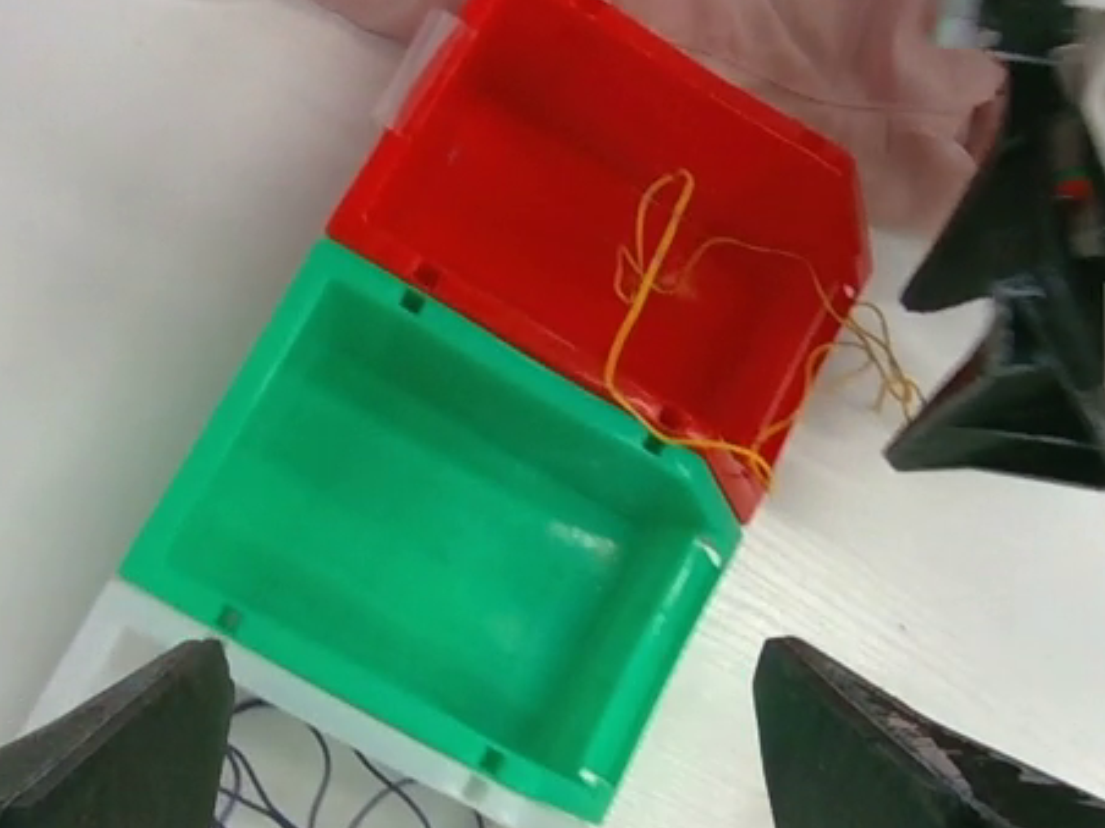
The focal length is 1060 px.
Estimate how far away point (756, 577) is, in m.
0.425
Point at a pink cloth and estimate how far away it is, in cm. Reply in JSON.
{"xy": [800, 6], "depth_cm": 42.1}
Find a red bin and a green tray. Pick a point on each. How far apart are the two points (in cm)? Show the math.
Red bin: pixel (561, 108), depth ≈ 39.6 cm
Green tray: pixel (431, 531), depth ≈ 40.0 cm
Difference in the image plane ≈ 16.6 cm
Depth difference = 40.0 - 39.6 = 0.4 cm
Distance = √(difference in the image plane² + depth difference²) = √(16.6² + 0.4²) = 16.6 cm
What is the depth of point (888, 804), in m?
0.096
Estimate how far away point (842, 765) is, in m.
0.110
